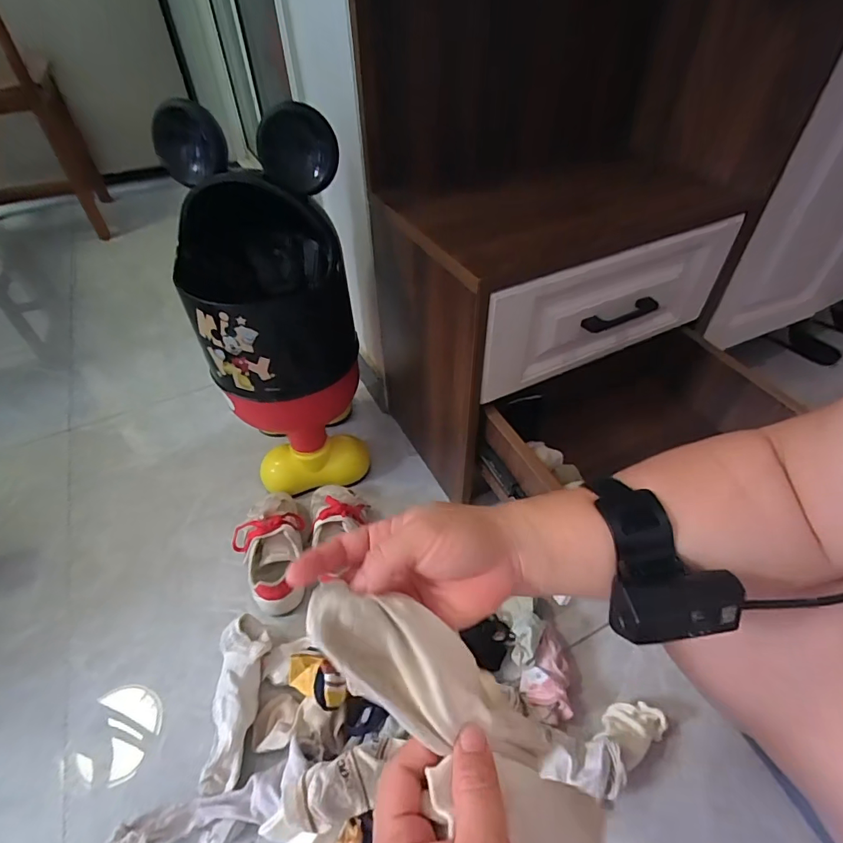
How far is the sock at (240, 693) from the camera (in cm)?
59.1
